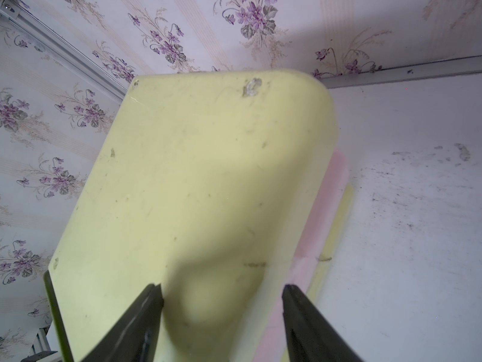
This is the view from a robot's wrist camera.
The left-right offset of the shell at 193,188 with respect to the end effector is 1.4 cm to the left.
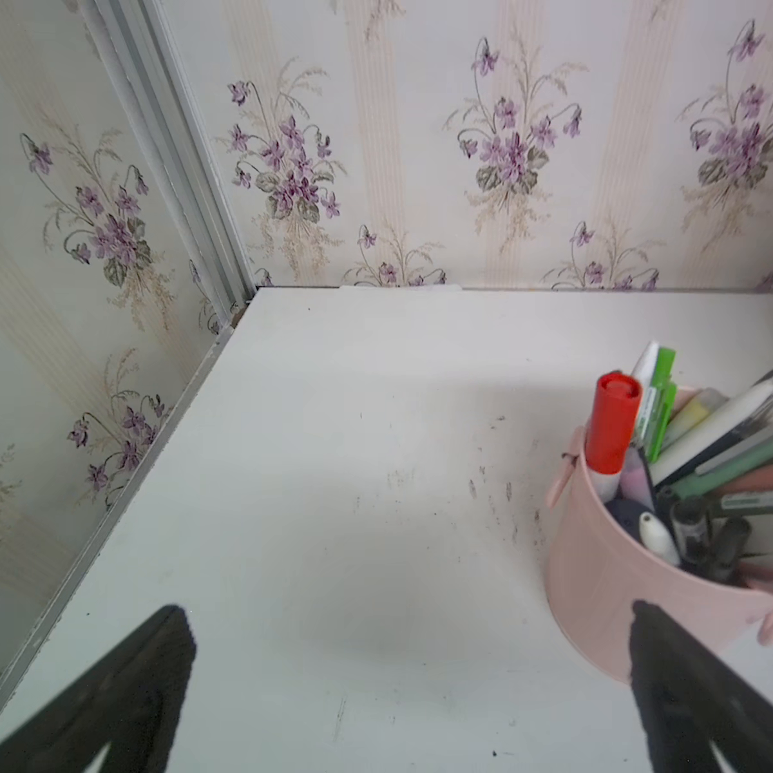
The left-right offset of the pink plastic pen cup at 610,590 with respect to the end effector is 8.1 cm to the right.
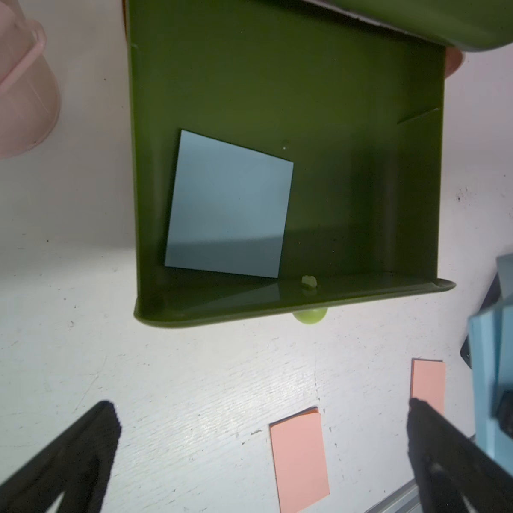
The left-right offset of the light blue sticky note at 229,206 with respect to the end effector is 2.5 cm to the left.
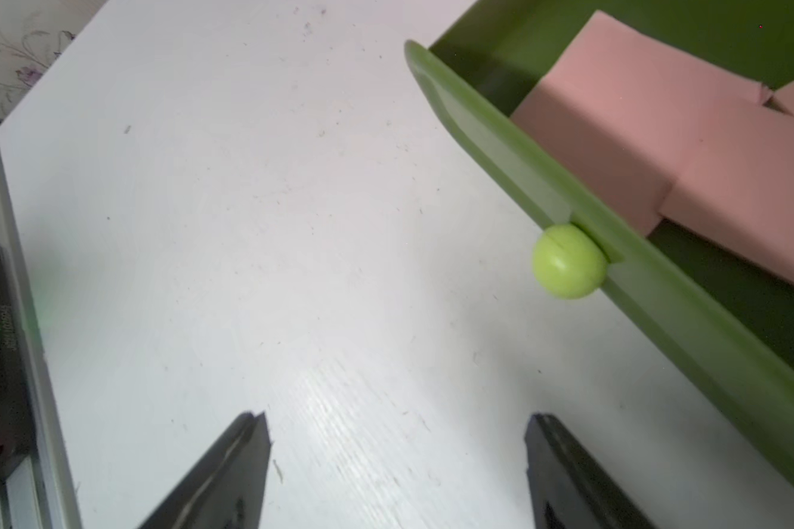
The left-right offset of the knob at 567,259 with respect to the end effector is 5.7 cm to the right.
